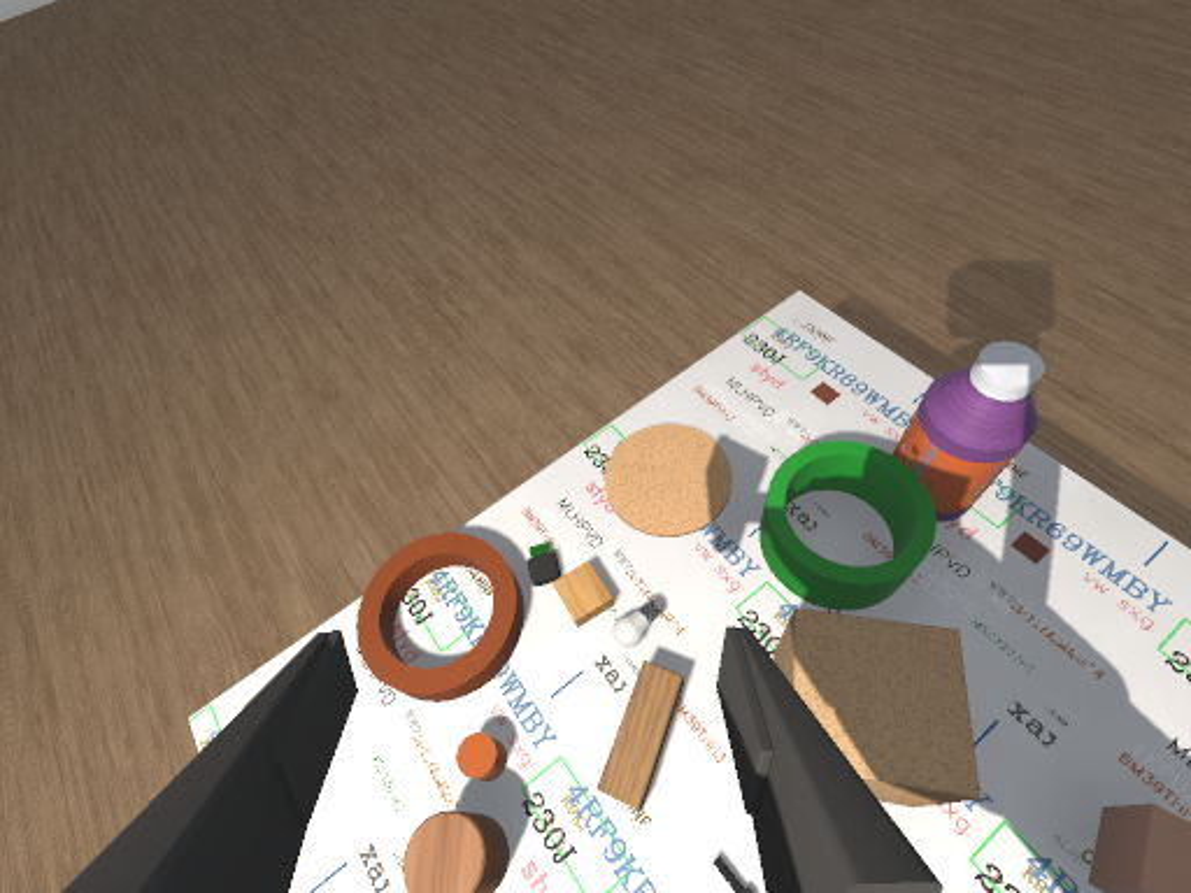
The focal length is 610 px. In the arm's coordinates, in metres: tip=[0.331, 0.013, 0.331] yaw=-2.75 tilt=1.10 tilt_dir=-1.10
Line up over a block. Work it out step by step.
Block: at (640, 736)
Going straight down, the gripper lands at: (631, 770)
Error right in the picture ≈ 0.007 m
Error up in the picture ≈ 0.017 m
Picture right, in the arm's axes = (cos(yaw), sin(yaw)) = (cos(-2.75), sin(-2.75)) = (-0.924, -0.382)
Picture up, in the arm's axes = (-sin(yaw), cos(yaw)) = (0.382, -0.924)
Move = error right × picture right + error up × picture up = 0.007 × (-0.924, -0.382) + 0.017 × (0.382, -0.924) = (0.000, -0.018) m
Target = tip + move = (0.331, 0.013) + (0.000, -0.018) = (0.331, -0.005) m
Length of the move = √(0.000² + (-0.018)²) = 0.018 m
Lined up before moving (within 0.02 m)? 0.018 < 0.02, so yes
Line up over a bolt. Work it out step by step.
Bolt: at (731, 877)
Going straight down, the gripper lands at: (631, 770)
Error right in the picture ≈ 0.049 m
Error up in the picture ≈ -0.049 m
Picture right, in the arm's axes = (cos(yaw), sin(yaw)) = (cos(-2.75), sin(-2.75)) = (-0.924, -0.382)
Picture up, in the arm's axes = (-sin(yaw), cos(yaw)) = (0.382, -0.924)
Move = error right × picture right + error up × picture up = 0.049 × (-0.924, -0.382) + (-0.049) × (0.382, -0.924) = (-0.064, 0.027) m
Target = tip + move = (0.331, 0.013) + (-0.064, 0.027) = (0.267, 0.040) m
Length of the move = √((-0.064)² + 0.027²) = 0.069 m
Lined up before moving (within 0.02 m)? 0.069 ≥ 0.02, so no
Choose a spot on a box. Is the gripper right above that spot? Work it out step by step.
Box: at (887, 701)
Going straight down, the gripper lands at: (631, 770)
Error right in the picture ≈ 0.121 m
Error up in the picture ≈ 0.019 m
Picture right, in the arm's axes = (cos(yaw), sin(yaw)) = (cos(-2.75), sin(-2.75)) = (-0.924, -0.382)
Picture up, in the arm's axes = (-sin(yaw), cos(yaw)) = (0.382, -0.924)
Move = error right × picture right + error up × picture up = 0.121 × (-0.924, -0.382) + 0.019 × (0.382, -0.924) = (-0.105, -0.064) m
Target = tip + move = (0.331, 0.013) + (-0.105, -0.064) = (0.226, -0.051) m
Length of the move = √((-0.105)² + (-0.064)²) = 0.123 m
Lined up (within 0.02 m)? 0.123 ≥ 0.02, so no
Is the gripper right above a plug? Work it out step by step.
Plug: at (543, 566)
Going straight down, the gripper lands at: (631, 770)
Error right in the picture ≈ -0.055 m
Error up in the picture ≈ 0.127 m
Picture right, in the arm's axes = (cos(yaw), sin(yaw)) = (cos(-2.75), sin(-2.75)) = (-0.924, -0.382)
Picture up, in the arm's axes = (-sin(yaw), cos(yaw)) = (0.382, -0.924)
Move = error right × picture right + error up × picture up = -0.055 × (-0.924, -0.382) + 0.127 × (0.382, -0.924) = (0.099, -0.096) m
Target = tip + move = (0.331, 0.013) + (0.099, -0.096) = (0.430, -0.083) m
Length of the move = √(0.099² + (-0.096)²) = 0.138 m
Lined up (within 0.02 m)? 0.138 ≥ 0.02, so no
